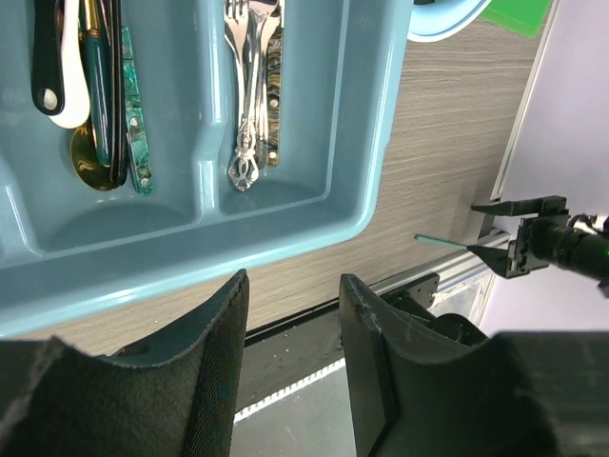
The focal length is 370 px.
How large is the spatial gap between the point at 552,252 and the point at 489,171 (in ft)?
0.506

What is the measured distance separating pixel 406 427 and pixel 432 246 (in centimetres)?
55.1

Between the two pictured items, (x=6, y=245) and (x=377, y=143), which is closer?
(x=6, y=245)

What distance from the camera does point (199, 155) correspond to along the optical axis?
256 millimetres

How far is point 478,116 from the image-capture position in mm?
501

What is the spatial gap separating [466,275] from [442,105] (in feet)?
1.180

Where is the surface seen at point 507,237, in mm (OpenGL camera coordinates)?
(393, -13, -721)

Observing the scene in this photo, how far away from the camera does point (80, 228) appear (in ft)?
0.845

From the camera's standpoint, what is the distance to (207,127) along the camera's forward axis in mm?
234

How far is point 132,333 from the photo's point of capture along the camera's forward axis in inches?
14.02

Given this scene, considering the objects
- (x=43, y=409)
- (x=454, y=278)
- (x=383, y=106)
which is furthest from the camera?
(x=454, y=278)

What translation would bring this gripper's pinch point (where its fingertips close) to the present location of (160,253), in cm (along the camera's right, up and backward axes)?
(-9.5, 0.3, -10.3)

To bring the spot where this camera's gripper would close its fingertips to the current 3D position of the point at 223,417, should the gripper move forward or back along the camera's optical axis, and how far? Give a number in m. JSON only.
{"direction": "back", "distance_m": 0.058}

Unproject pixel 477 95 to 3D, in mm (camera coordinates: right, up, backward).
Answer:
(223, 175, -482)

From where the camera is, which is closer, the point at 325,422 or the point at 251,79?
the point at 251,79

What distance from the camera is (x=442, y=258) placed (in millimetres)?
622

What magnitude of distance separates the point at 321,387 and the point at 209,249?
1.332 ft

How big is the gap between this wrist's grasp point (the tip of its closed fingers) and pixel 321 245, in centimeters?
15.9

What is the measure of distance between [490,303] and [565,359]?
86.3cm

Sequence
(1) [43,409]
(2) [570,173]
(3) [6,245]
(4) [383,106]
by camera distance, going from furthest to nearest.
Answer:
(2) [570,173] → (4) [383,106] → (3) [6,245] → (1) [43,409]

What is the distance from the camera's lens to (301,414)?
58.2cm

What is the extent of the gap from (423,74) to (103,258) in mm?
369

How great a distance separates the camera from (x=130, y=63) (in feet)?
0.777

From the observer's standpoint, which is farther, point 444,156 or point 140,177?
point 444,156

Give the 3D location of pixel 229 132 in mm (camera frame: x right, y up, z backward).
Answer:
(-63, 81, -311)

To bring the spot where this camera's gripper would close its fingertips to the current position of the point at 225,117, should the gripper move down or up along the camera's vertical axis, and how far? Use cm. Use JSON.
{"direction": "up", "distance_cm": 8.9}

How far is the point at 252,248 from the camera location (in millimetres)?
272
